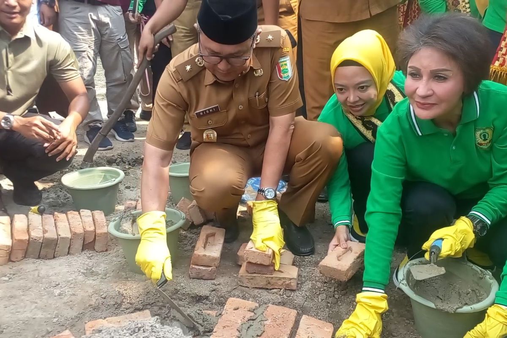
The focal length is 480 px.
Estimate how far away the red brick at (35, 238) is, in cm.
261.9
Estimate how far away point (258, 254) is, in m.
2.31
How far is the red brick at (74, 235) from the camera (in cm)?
269.1
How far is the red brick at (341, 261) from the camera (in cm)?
227.9
